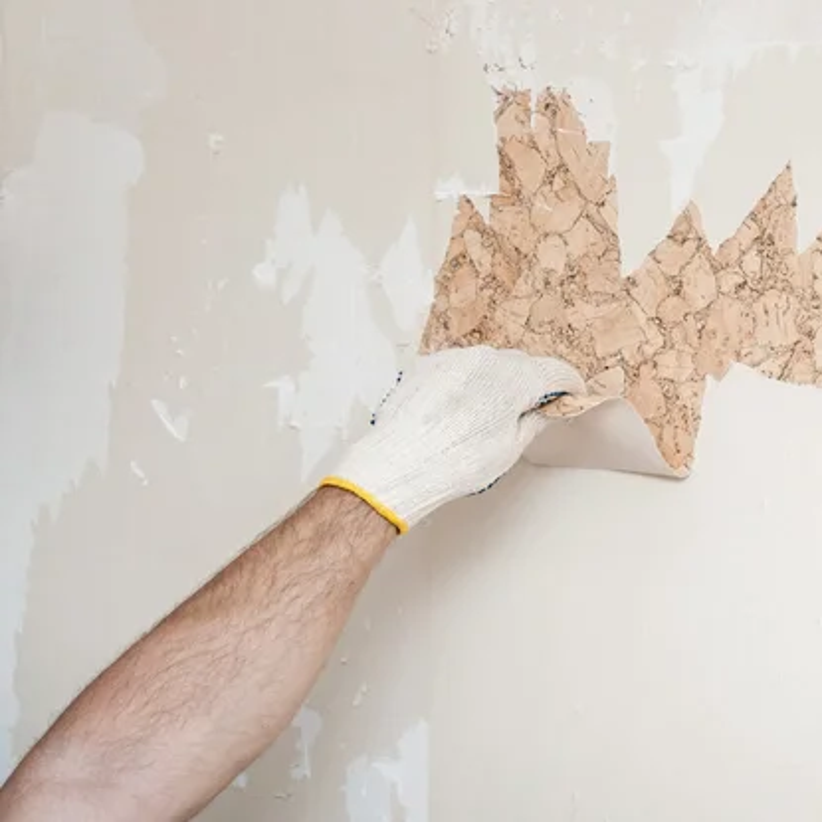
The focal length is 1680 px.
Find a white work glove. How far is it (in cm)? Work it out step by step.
Pixel: (450, 428)
Edges: (351, 492), (559, 361)
Size in pixels = sqrt((559 - 351)^2 + (492 - 361)^2) = 246 px
True size ≈ 16.5 cm
Depth = focal length * true size / size in pixels = 1680 * 16.5 / 246 = 112.7 cm
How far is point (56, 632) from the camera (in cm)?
142.7
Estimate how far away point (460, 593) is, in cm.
127.6
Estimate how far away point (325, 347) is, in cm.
131.2
